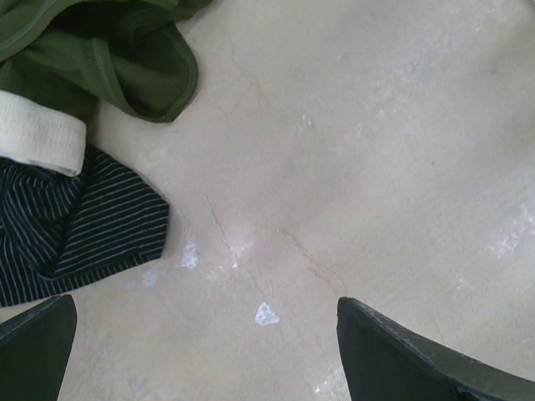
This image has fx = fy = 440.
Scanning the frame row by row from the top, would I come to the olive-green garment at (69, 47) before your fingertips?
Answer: Yes.
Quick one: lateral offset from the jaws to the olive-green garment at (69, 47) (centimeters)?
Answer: Left 8.5 centimetres.
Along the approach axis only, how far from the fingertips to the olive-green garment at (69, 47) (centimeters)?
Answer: About 17.1 centimetres.
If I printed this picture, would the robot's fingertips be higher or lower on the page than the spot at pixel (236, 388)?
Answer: Higher.
